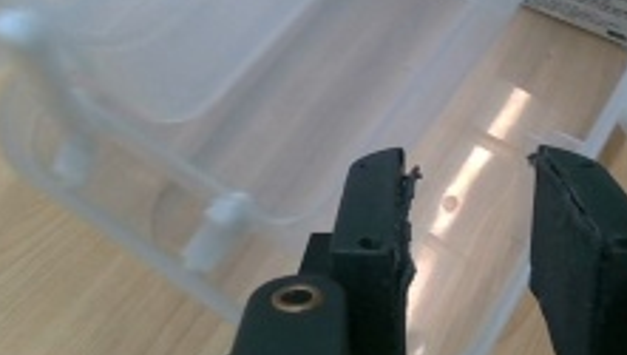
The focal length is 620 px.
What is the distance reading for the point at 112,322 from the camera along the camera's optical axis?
0.970 feet

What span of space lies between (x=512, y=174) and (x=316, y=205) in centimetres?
9.5

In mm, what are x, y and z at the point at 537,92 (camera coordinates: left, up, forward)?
(-115, 44, 302)

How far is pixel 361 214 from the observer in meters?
0.085

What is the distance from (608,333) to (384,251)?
30mm

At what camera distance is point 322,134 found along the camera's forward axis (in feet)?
1.044

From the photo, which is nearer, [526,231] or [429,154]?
[526,231]

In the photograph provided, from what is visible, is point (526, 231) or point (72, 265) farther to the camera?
point (72, 265)

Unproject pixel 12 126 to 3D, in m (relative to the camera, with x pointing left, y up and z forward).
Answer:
(0.162, 0.028, 0.363)

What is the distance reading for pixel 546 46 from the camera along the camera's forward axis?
0.312 metres

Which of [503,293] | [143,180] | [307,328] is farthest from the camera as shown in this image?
[143,180]

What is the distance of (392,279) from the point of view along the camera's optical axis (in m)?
0.076

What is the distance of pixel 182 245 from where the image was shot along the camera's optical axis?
0.306 m

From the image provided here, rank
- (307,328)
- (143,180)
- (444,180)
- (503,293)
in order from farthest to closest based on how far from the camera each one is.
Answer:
(143,180) > (444,180) > (503,293) > (307,328)

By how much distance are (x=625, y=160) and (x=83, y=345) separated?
26.4 centimetres

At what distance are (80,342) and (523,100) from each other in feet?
0.780

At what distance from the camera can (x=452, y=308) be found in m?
0.263

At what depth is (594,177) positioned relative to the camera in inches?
3.45

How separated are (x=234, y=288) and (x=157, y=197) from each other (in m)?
0.066

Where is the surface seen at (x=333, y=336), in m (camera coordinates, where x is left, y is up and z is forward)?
(-0.002, -0.017, 0.065)

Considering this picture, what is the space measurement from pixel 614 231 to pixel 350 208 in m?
0.035

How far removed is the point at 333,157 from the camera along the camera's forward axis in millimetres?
310
